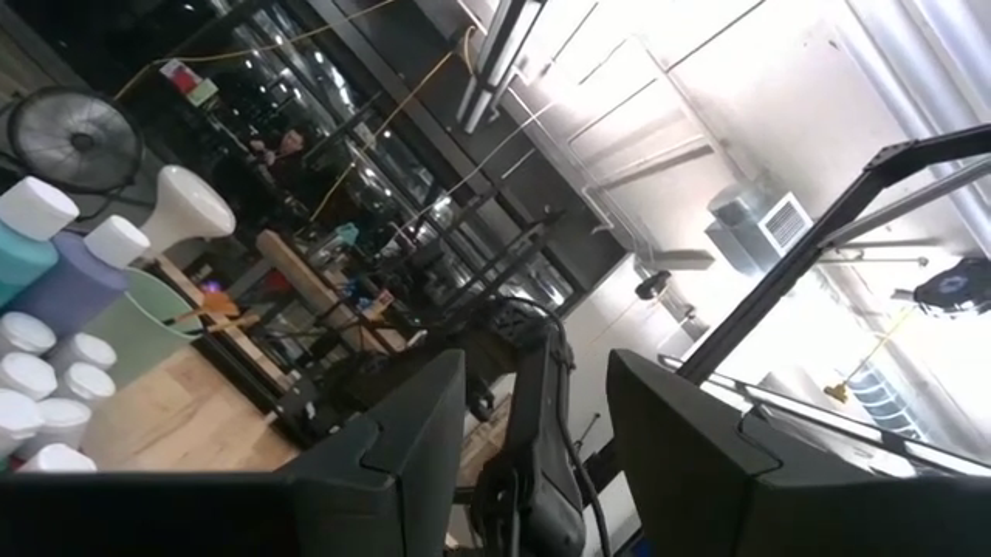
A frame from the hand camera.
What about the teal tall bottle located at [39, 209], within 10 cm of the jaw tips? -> nope
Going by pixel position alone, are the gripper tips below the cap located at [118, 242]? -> yep
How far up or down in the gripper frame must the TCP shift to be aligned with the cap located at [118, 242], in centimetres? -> down: 2.5 cm
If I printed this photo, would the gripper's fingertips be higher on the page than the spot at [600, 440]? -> yep
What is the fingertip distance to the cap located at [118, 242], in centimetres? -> 31.7 cm
